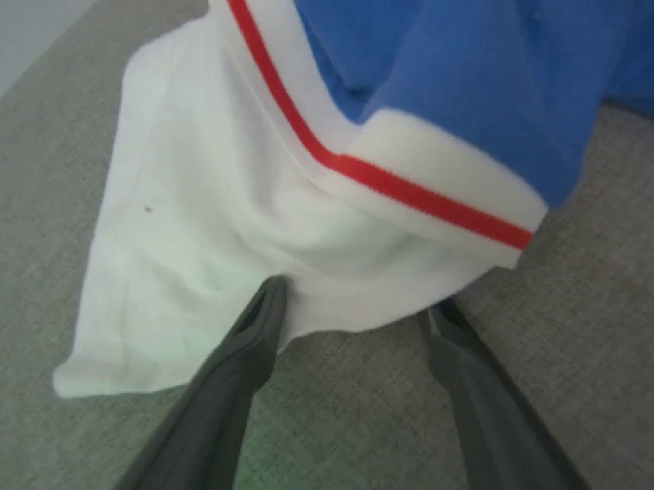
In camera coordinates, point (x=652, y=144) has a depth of 7.9 centimetres.
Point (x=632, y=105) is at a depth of 8.3 centimetres.
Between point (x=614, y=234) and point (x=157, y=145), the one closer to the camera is point (x=614, y=234).
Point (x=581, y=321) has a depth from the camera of 7.5 centimetres.
